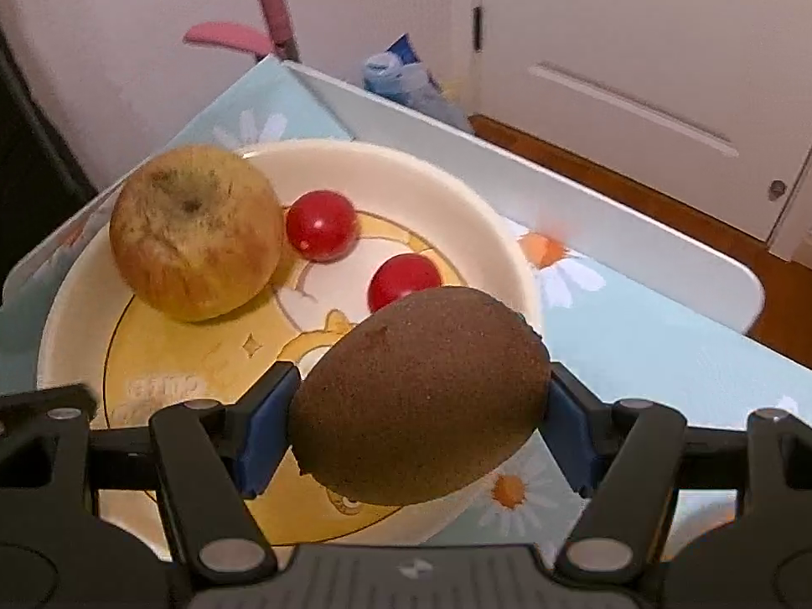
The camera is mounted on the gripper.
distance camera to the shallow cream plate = 249 mm
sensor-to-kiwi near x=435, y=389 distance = 117 mm
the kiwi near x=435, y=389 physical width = 54 mm
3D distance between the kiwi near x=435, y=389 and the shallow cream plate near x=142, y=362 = 182 mm
